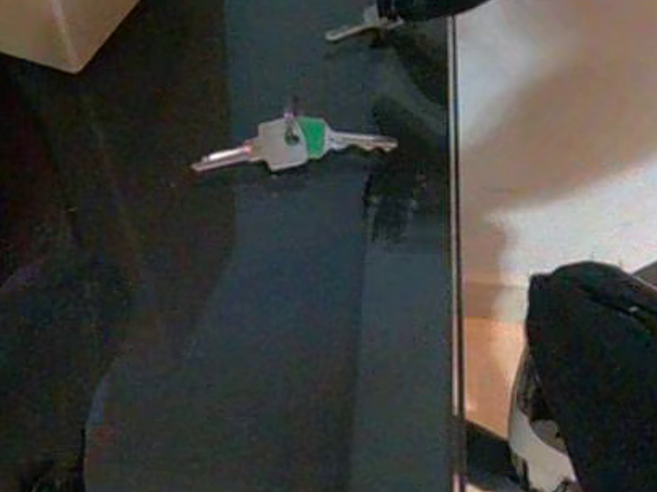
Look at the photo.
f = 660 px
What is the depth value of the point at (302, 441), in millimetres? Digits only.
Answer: 245
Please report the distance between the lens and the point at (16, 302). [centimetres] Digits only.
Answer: 7.5
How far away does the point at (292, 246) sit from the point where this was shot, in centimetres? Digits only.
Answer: 28.6
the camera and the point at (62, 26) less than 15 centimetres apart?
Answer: no
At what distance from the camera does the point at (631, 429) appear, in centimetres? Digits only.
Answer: 7.9
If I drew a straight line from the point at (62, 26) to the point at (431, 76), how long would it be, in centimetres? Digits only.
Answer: 18.5
